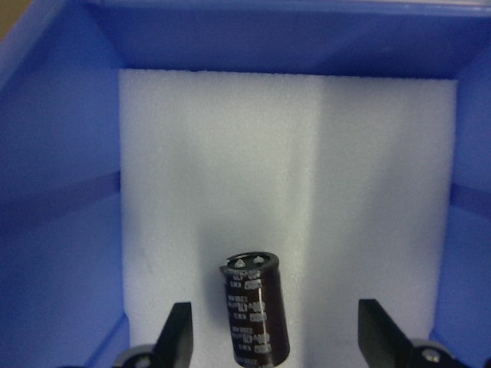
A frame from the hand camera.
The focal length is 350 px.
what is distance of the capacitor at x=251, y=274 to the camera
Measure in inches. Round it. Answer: ~7 inches
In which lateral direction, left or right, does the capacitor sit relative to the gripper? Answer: left
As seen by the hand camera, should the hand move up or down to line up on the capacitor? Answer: up
